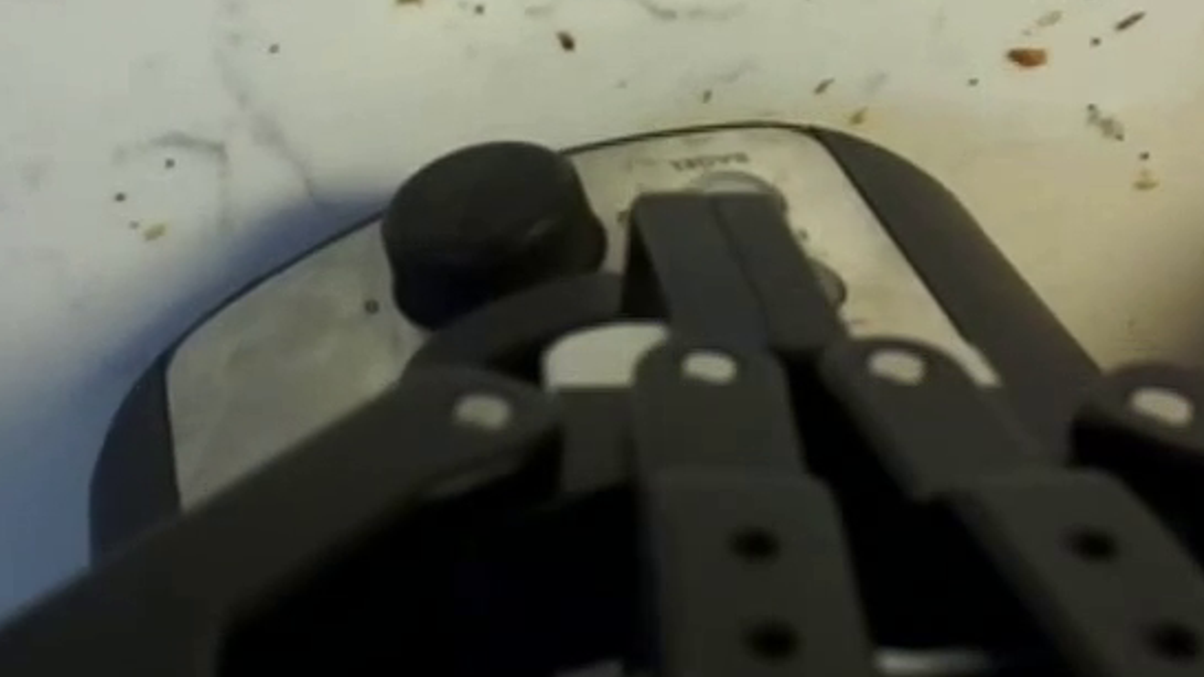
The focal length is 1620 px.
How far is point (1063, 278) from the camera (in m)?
0.29
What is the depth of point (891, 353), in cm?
13.1
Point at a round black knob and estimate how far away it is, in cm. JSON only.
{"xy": [492, 219], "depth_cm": 20.9}
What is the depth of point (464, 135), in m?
0.25
